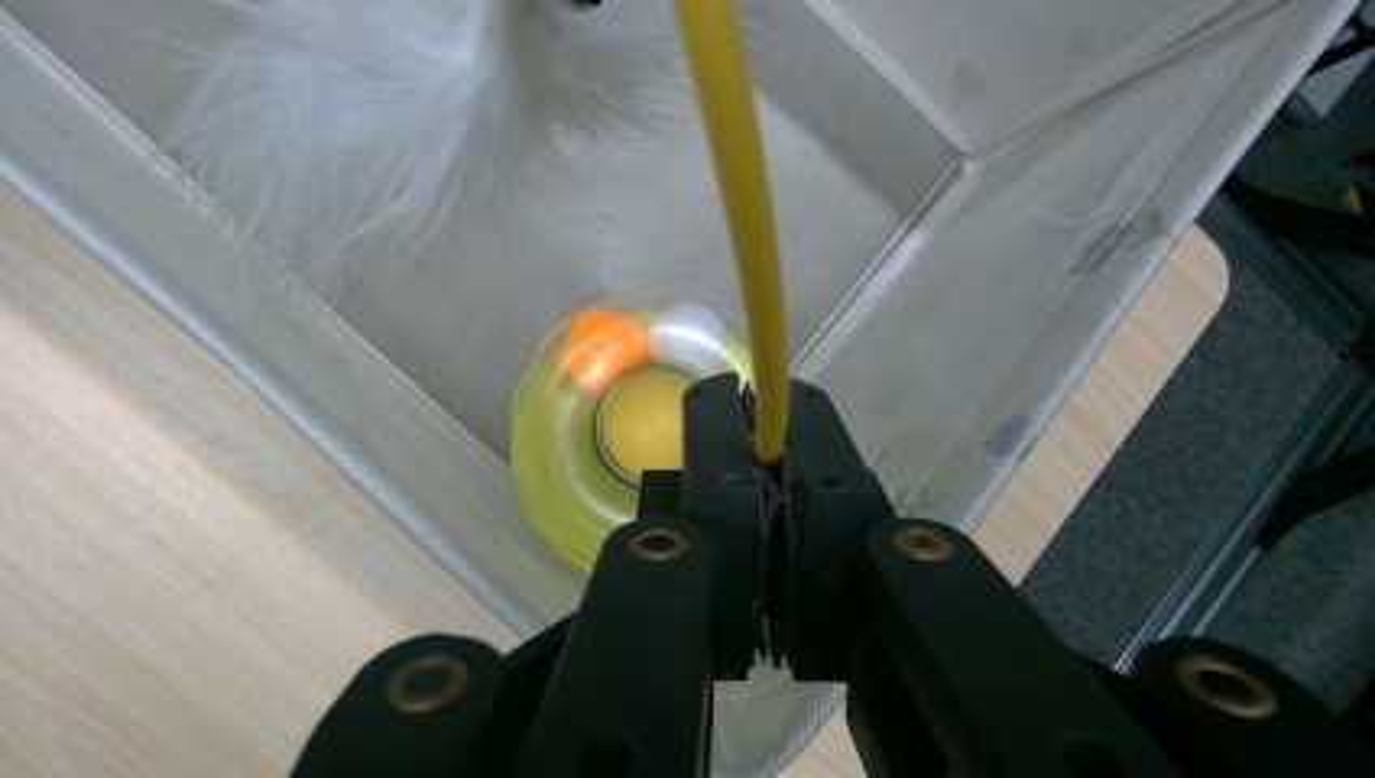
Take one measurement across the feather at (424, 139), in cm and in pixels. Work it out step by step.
True span: about 20.3 cm
Opposite edges: (173, 139), (630, 139)
Span in pixels = 630 - 173 = 457 px
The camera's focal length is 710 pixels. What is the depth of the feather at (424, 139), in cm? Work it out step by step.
Depth = focal length * true span / span in pixels = 710 * 20.3 / 457 = 31.5 cm
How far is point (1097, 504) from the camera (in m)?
1.081
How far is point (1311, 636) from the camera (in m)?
1.128
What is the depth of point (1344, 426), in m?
1.143
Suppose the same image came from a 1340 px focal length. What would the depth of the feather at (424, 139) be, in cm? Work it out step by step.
Depth = focal length * true span / span in pixels = 1340 * 20.3 / 457 = 59.5 cm
